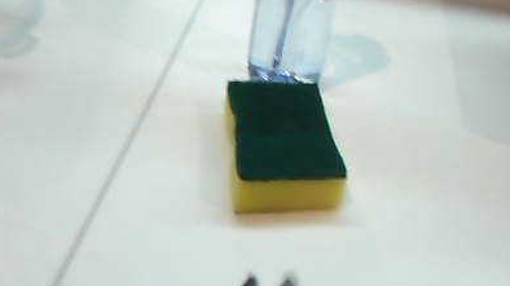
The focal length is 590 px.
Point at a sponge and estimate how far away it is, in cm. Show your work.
Location: (290, 167)
Edge pixels: (235, 147), (334, 142)
Apparent size = sqrt((334 - 235)^2 + (147 - 142)^2) = 99 px
Actual size: about 6.5 cm
Depth = focal length * actual size / apparent size = 590 * 6.5 / 99 = 38.7 cm
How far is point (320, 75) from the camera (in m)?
0.50
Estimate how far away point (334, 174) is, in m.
0.36
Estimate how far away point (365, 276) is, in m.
0.34
